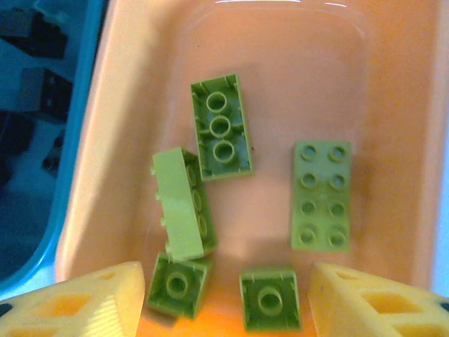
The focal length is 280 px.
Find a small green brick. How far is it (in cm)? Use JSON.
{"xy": [269, 289], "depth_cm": 15.2}
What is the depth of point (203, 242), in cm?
16.4
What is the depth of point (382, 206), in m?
0.142
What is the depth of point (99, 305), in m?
0.063
